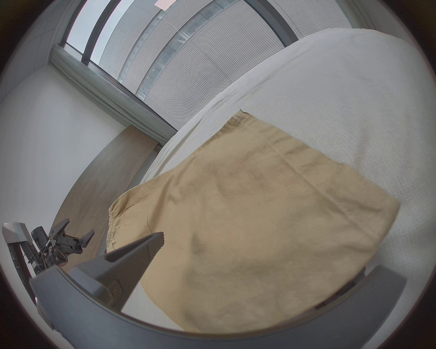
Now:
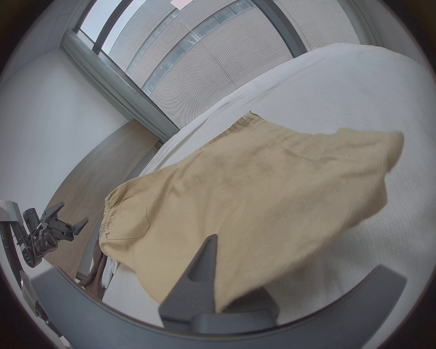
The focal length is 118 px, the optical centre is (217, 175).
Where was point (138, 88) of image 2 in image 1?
[131, 94]
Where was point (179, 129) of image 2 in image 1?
[176, 130]
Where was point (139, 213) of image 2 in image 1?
[140, 223]
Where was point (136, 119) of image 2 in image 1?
[133, 125]
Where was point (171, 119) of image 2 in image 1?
[168, 121]
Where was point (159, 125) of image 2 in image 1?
[157, 128]
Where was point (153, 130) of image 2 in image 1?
[151, 134]
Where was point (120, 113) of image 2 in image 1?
[117, 121]
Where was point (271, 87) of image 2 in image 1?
[263, 80]
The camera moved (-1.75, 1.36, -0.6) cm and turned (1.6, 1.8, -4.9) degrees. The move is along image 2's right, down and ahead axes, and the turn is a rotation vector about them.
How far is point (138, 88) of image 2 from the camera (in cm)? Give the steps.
Same point in image 1: (131, 94)
Lens distortion: too large to triangulate
Depth ≈ 91.9 cm
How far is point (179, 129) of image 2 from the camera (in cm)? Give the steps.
Same point in image 1: (176, 130)
Lens distortion: small
Corrected for the turn = (176, 130) rotated by (-1.6, -1.8, 4.9) degrees = (176, 130)
Parallax in x = 176 − 179 = -3 px, too small to triangulate
Depth ≈ 120.6 cm
